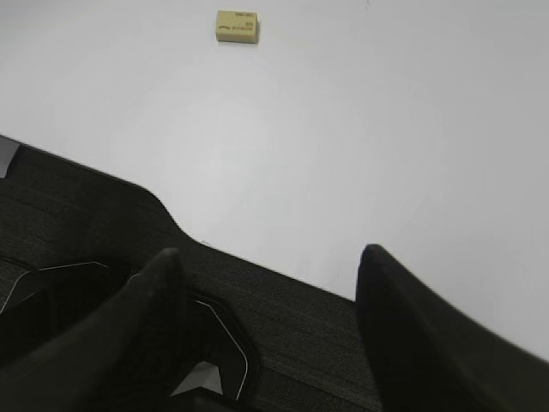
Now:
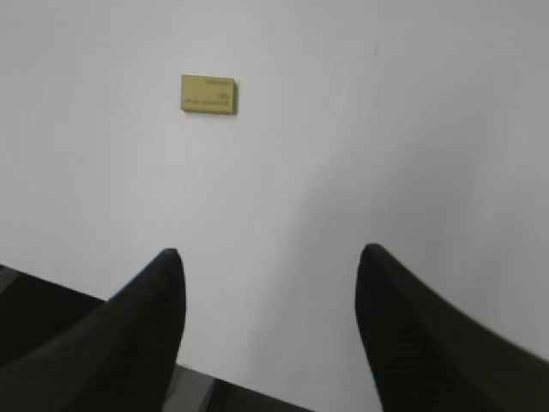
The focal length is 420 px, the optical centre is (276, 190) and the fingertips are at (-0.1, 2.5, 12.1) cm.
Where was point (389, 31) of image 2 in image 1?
out of view
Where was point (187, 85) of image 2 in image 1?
[222, 16]
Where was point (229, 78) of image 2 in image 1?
[253, 12]
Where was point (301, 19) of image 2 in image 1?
out of view
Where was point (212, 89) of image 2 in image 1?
[240, 19]
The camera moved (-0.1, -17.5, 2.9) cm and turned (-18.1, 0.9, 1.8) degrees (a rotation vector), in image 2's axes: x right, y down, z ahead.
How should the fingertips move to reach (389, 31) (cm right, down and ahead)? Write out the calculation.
Same point in image 1: out of view, so can't triangulate
Depth by eye: about 26.1 cm
Right of the camera = (x - centre x) * depth / focal length = (389 - 276) * 26.1 / 420 = 7.0 cm
Down from the camera = (y - centre y) * depth / focal length = (31 - 190) * 26.1 / 420 = -9.9 cm
From the fingertips = (right, down, depth) - fingertips = (7.0, -9.9, 26.1) - (-0.1, 2.5, 12.1) = (7.1, -12.4, 14.0) cm
If I closed now, would that point be between the fingertips? no
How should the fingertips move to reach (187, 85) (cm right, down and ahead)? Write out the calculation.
Same point in image 1: (222, 16)
Lens distortion: small
With the camera's turn undone = (222, 16) rotated by (18.1, -0.9, -1.8) degrees = (194, -168)
Parallax in y = -168 - 85 = -253 px
Pixels from centre = -168 - 190 = -358 px
Depth = (focal length * move down - pixels from centre * move ahead) / parallax = (420 * (-17.5) - (-358) * 2.9) / (-253) = (-7350 - (-1038.2)) / (-253) = -6311.8 / (-253) = 24.9 cm
Right of the camera = (x - centre x) * depth / focal length = (187 - 276) * 24.9 / 420 = -5.3 cm
Down from the camera = (y - centre y) * depth / focal length = (85 - 190) * 24.9 / 420 = -6.2 cm
From the fingertips = (right, down, depth) - fingertips = (-5.3, -6.2, 24.9) - (-0.1, 2.5, 12.1) = (-5.2, -8.7, 12.8) cm
If I closed now, would that point be between the fingertips? no
